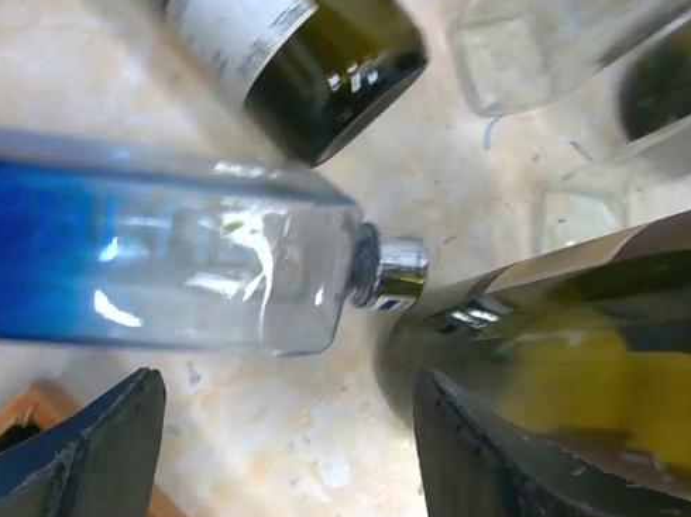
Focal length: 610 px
Laterally, the wine bottle seen at (303, 37) lies away from the gripper tips by 0.6 cm right.
The axial distance from the jaws to the wine bottle seen at (303, 37) is 13.0 cm.
